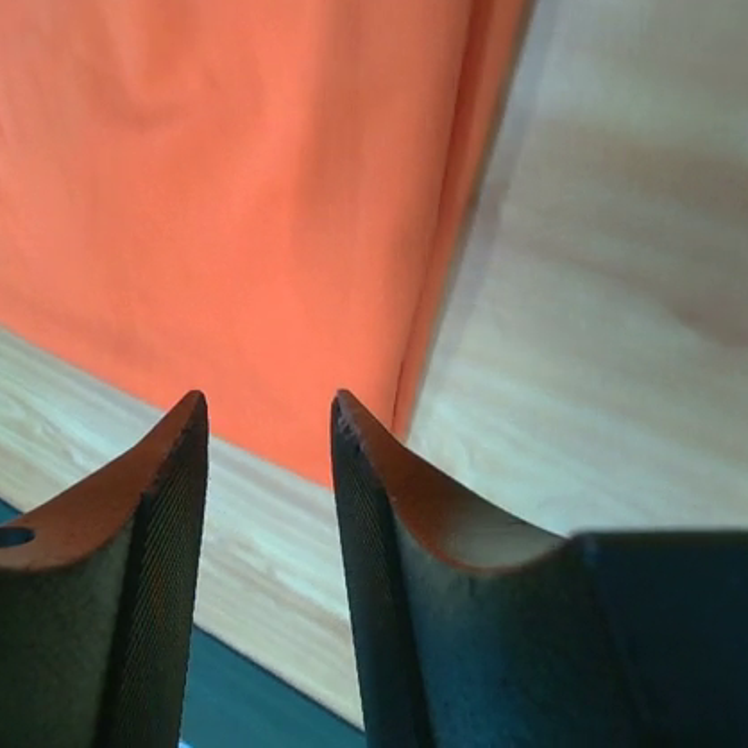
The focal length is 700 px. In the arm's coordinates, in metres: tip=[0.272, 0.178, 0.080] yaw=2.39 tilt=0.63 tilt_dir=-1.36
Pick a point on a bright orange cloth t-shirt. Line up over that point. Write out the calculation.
Bright orange cloth t-shirt: pixel (185, 122)
Where the gripper would land: (372, 307)
Error right in the picture ≈ -0.054 m
Error up in the picture ≈ 0.044 m
Picture right, in the arm's axes = (cos(yaw), sin(yaw)) = (cos(2.39), sin(2.39)) = (-0.731, 0.683)
Picture up, in the arm's axes = (-sin(yaw), cos(yaw)) = (-0.683, -0.731)
Move = error right × picture right + error up × picture up = -0.054 × (-0.731, 0.683) + 0.044 × (-0.683, -0.731) = (0.009, -0.069) m
New position = tip + move = (0.272, 0.178) + (0.009, -0.069) = (0.281, 0.109) m
Length of the move = √(0.009² + (-0.069)²) = 0.070 m
Lined up before the move (within 0.02 m)? 0.070 ≥ 0.02, so no
